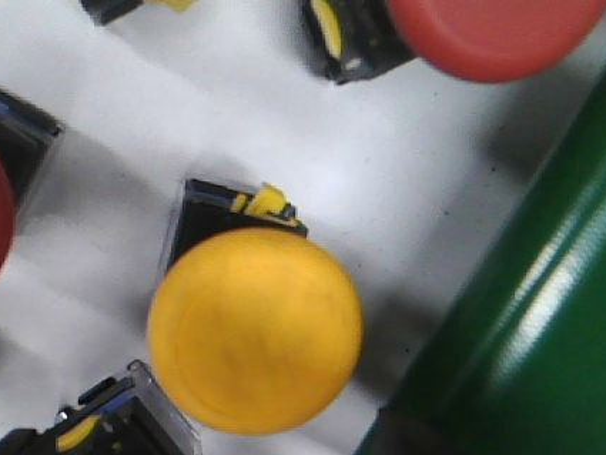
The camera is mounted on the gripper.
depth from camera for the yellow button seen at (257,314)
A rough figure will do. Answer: 12cm.
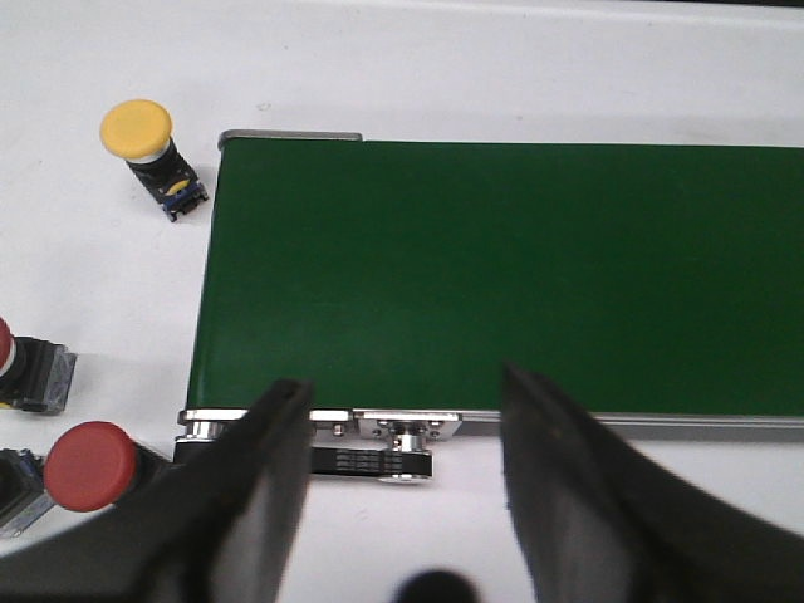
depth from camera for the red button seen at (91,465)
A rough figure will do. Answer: 27cm.
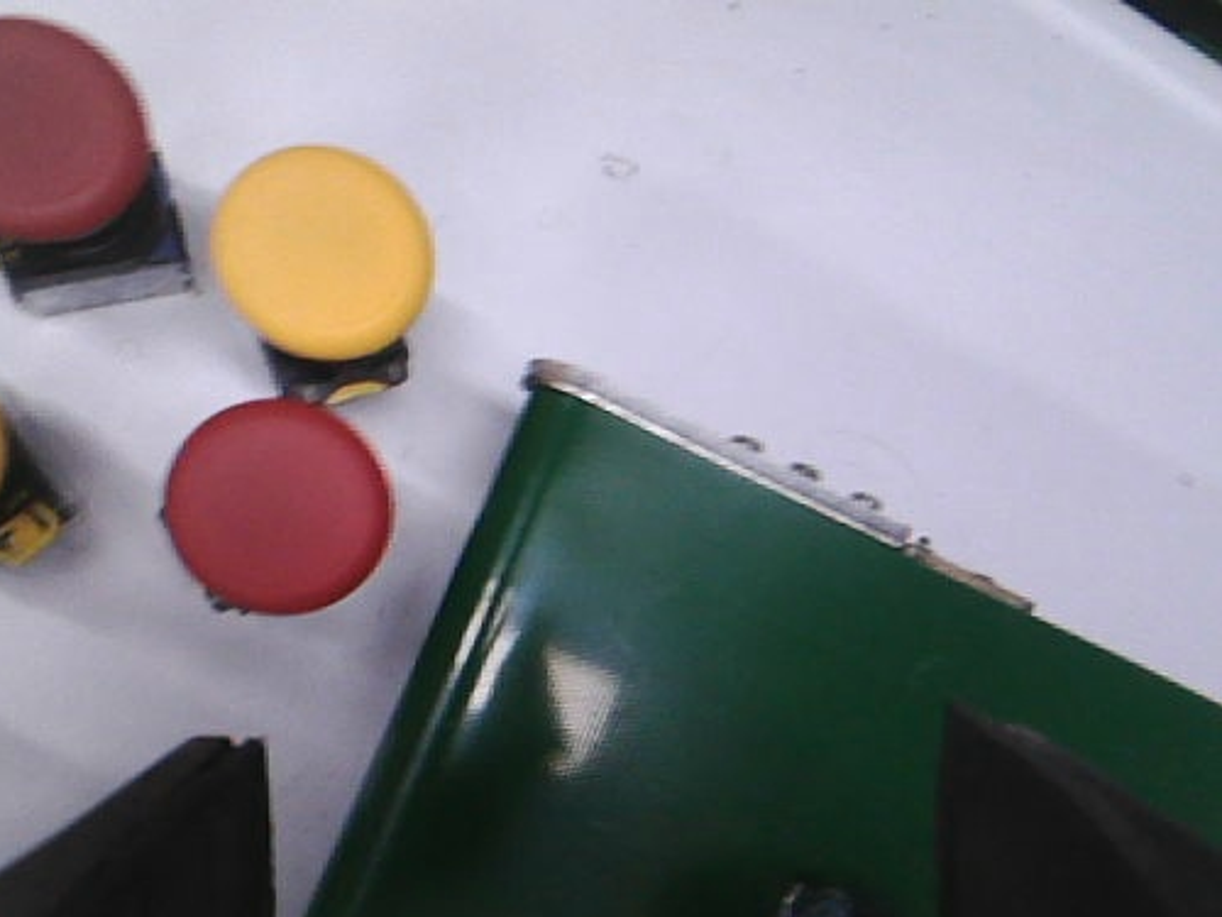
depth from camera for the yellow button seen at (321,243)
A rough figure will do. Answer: 21cm.
